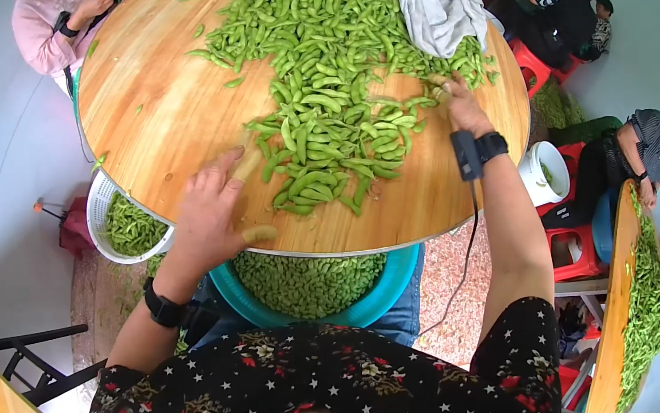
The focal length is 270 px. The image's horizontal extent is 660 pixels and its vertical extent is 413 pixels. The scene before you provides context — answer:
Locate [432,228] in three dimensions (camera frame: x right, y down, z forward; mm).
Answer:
(152, 32, 385)

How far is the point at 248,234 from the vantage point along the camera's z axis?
0.32 meters

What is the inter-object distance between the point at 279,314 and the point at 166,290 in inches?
10.96

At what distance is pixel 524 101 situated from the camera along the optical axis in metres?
0.53

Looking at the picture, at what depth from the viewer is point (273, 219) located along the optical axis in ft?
1.15

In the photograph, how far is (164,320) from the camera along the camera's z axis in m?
0.26

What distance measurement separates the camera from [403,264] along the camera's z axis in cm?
52.7

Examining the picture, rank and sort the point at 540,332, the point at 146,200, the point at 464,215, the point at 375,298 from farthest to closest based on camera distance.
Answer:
1. the point at 375,298
2. the point at 464,215
3. the point at 146,200
4. the point at 540,332

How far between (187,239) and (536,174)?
135.1 cm

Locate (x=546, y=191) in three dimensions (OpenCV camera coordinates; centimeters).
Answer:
(102.8, -8.3, 98.5)

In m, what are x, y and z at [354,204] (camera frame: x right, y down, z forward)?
(0.033, -0.002, 0.370)

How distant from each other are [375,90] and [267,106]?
0.19 m

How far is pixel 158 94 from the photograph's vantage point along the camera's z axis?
1.212ft

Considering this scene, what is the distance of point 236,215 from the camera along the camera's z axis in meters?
0.34

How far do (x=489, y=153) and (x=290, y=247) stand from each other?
308 millimetres

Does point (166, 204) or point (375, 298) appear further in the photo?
point (375, 298)

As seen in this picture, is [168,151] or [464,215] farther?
[464,215]

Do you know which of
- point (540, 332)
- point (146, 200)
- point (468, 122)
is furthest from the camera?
point (468, 122)

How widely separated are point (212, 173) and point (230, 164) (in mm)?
26

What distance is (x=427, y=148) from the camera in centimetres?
42.3

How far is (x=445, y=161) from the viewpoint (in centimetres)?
42.1

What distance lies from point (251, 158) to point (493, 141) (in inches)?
13.09

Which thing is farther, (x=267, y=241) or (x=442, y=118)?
(x=442, y=118)
